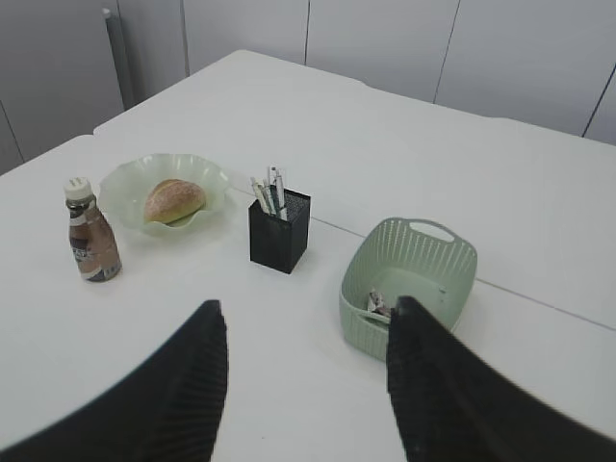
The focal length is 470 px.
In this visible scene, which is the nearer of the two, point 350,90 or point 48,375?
point 48,375

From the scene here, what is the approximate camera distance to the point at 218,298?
2.286 ft

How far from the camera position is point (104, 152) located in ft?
3.229

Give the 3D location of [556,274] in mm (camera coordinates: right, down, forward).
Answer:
(396, 100, 763)

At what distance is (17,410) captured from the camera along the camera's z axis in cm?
55.5

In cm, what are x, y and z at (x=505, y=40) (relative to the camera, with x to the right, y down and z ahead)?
(47.5, -41.6, 115.5)

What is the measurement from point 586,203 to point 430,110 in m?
0.434

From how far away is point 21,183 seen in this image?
0.895 m

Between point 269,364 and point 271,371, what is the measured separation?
0.033ft

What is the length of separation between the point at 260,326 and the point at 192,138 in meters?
0.536

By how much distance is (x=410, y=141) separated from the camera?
107.4 centimetres

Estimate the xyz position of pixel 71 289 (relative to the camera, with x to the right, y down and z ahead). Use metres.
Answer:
(-0.350, 0.113, 0.700)

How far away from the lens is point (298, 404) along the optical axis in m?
0.575

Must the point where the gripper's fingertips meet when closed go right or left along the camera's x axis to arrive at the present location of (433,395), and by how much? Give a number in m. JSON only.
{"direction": "right", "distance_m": 0.023}

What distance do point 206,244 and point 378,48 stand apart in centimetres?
81.2

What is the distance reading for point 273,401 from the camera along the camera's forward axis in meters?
0.576

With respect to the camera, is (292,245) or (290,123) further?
(290,123)

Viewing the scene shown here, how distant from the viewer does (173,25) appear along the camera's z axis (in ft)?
5.248

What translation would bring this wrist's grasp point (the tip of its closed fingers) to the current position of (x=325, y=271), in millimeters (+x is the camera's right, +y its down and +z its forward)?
(27, 69, 627)

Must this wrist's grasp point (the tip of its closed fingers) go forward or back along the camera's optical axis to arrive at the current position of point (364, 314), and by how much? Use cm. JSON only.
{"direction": "forward", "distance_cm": 46.3}

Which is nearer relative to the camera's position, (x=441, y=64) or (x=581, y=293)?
(x=581, y=293)

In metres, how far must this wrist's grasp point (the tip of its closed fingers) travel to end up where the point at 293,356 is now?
0.532

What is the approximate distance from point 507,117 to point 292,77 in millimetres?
588

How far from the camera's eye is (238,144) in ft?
3.383

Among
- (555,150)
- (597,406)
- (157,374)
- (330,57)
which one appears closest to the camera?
(157,374)

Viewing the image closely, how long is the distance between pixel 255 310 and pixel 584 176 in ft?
2.452

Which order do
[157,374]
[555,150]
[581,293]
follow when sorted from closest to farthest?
[157,374], [581,293], [555,150]
